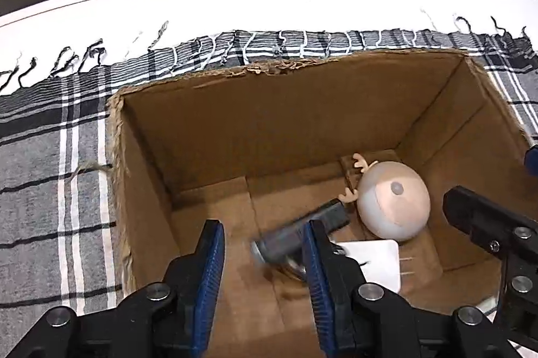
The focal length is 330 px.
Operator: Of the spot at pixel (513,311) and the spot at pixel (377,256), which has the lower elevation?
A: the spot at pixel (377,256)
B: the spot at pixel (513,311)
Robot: A: the spot at pixel (377,256)
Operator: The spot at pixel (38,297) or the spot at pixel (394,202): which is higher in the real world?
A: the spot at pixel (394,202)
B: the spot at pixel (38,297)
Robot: A: the spot at pixel (394,202)
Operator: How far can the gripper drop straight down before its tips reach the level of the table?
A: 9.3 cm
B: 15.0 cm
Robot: B: 15.0 cm
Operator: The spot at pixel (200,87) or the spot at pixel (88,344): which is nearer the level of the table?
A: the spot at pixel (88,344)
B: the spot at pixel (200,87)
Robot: B: the spot at pixel (200,87)
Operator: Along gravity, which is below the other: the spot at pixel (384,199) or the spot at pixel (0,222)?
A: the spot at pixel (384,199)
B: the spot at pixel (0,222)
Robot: B: the spot at pixel (0,222)
